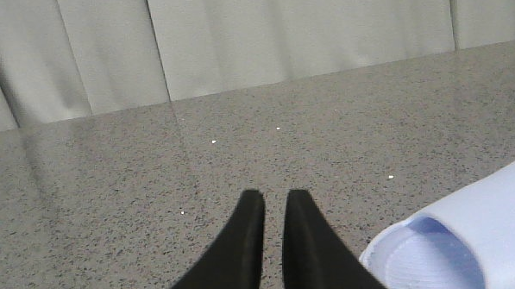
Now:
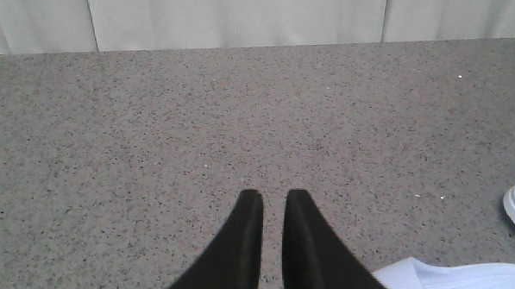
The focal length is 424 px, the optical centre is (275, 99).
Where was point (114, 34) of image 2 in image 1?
[184, 82]
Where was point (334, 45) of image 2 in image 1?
[404, 62]
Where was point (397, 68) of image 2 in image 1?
[480, 64]
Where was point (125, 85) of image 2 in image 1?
[195, 117]
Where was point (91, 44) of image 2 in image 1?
[164, 95]
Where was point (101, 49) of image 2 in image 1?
[173, 99]
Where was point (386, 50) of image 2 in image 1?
[462, 55]
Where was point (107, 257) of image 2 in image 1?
[175, 234]
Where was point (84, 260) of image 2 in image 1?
[151, 238]
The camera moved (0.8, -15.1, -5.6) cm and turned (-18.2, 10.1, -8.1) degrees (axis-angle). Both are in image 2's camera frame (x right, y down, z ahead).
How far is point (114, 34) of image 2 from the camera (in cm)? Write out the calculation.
Same point in image 1: (184, 82)
Lens distortion: small
Without the rotation = (184, 82) rotated by (18.2, -10.1, 8.1) degrees = (106, -85)
Disparity in y = -85 - 34 = -119 px
Pixels from centre = -85 - 99 = -184 px
Depth = (focal length * move down - pixels from centre * move ahead) / disparity = (424 * (-15.1) - (-184) * (-5.6)) / (-119) = (-6402.4 - 1030.4) / (-119) = -7432.8 / (-119) = 62.5 cm
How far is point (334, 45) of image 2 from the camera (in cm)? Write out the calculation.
Same point in image 1: (404, 62)
Lens distortion: small
Without the rotation = (404, 62) rotated by (18.2, -10.1, 8.1) degrees = (346, -63)
Disparity in y = -63 - 45 = -108 px
Pixels from centre = -63 - 99 = -162 px
Depth = (focal length * move down - pixels from centre * move ahead) / disparity = (424 * (-15.1) - (-162) * (-5.6)) / (-108) = (-6402.4 - 907.2) / (-108) = -7309.6 / (-108) = 67.7 cm
